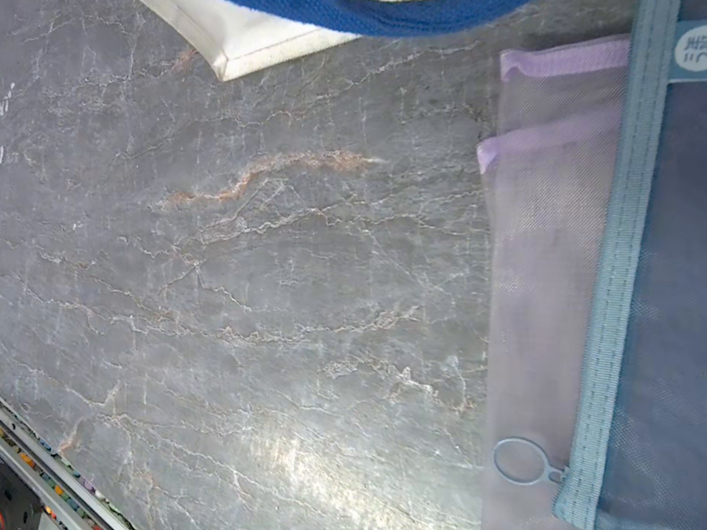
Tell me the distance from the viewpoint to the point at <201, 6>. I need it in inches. 11.4 in.
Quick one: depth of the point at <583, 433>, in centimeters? 24.4 cm.
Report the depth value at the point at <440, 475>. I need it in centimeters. 26.7 cm.
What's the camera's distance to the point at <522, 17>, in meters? 0.279 m.
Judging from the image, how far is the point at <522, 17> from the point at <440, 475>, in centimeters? 21.5 cm.
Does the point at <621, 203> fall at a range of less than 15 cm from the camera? Nope.
